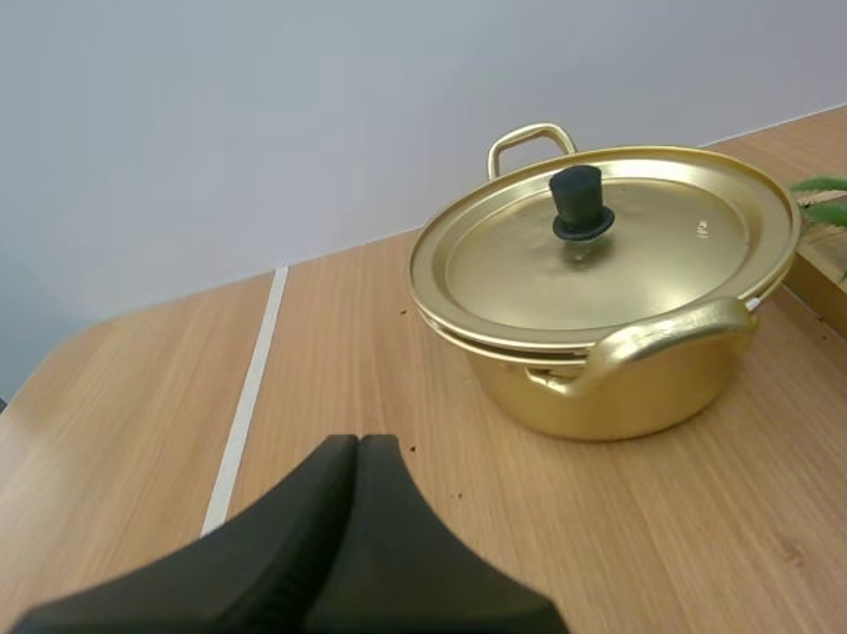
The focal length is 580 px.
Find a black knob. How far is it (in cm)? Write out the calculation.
Pixel: (578, 203)
Edges: (576, 165), (586, 240)
Span in pixels = sqrt((586 - 576)**2 + (240 - 165)**2) = 76 px
Physical span ~ 3.3 cm
Depth = focal length * physical span / span in pixels = 580 * 3.3 / 76 = 25.2 cm
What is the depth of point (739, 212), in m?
0.25
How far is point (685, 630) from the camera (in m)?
0.19
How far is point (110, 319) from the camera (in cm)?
51.0
